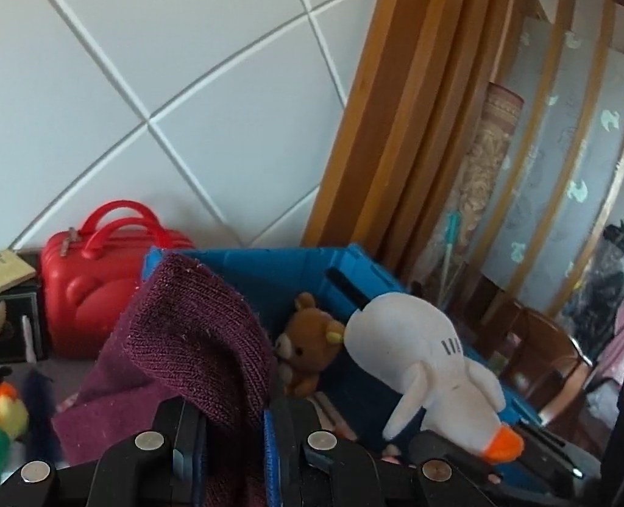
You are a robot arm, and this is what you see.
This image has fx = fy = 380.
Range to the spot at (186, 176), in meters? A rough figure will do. That's 0.74 meters.
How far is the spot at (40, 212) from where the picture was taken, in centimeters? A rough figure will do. Roughly 56 centimeters.
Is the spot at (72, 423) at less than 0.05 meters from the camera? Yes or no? No
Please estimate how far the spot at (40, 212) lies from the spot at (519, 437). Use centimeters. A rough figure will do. Just about 75 centimeters.
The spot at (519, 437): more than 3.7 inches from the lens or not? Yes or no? Yes
